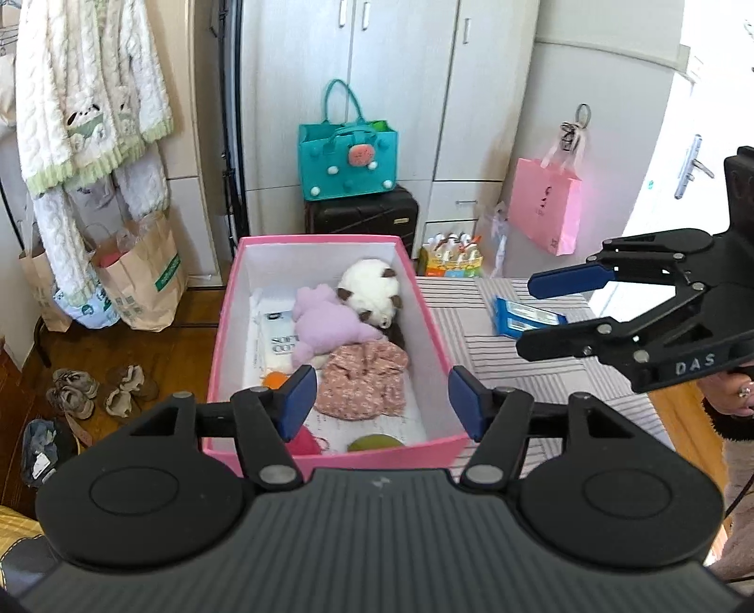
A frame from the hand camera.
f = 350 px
What's the white plush near [370, 290]'s width? Answer in millimetres. Leave out the unit.
81

Which is further into the scene, the striped table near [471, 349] or the floral cloth?
striped table

nearer the camera? the pink box or the teal bag near [349, 156]
pink box

For the pink bag near [547, 208] and the white plush near [370, 290], which is farther from the camera?
pink bag

So which is further, the blue packet or the purple plush near [325, 326]?
blue packet

